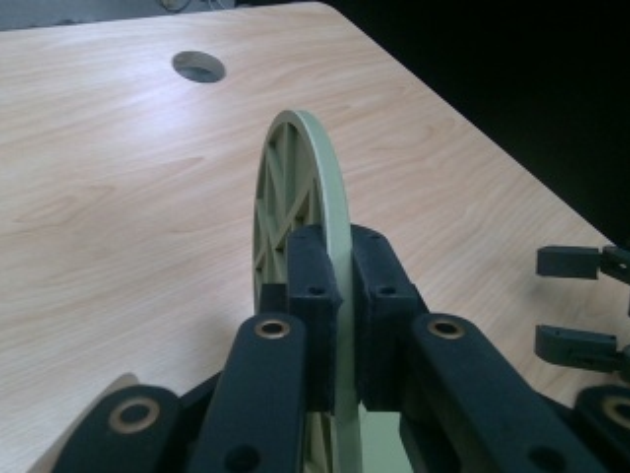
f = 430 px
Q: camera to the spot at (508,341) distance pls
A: Roughly 32.0 cm.
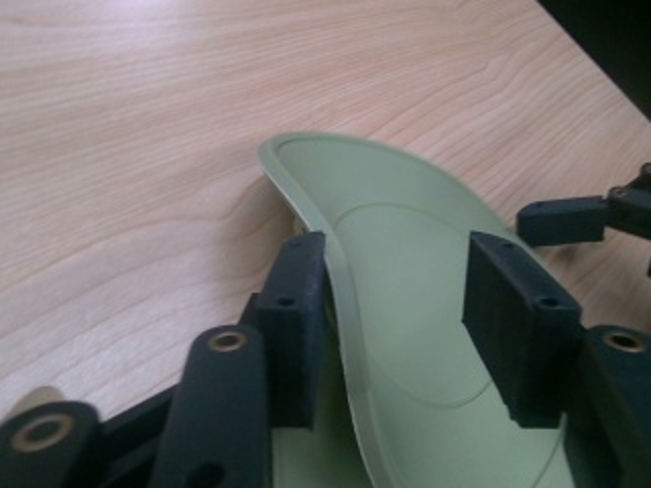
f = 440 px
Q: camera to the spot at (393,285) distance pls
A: Roughly 16.8 cm.
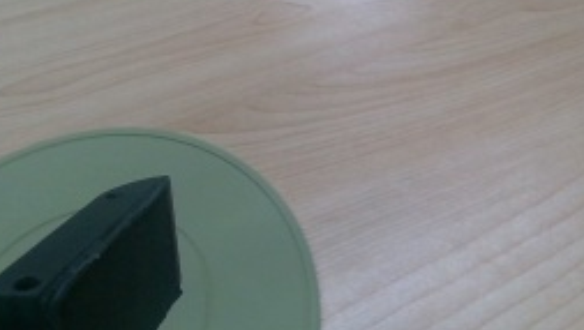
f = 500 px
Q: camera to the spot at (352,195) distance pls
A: Roughly 21.2 cm.
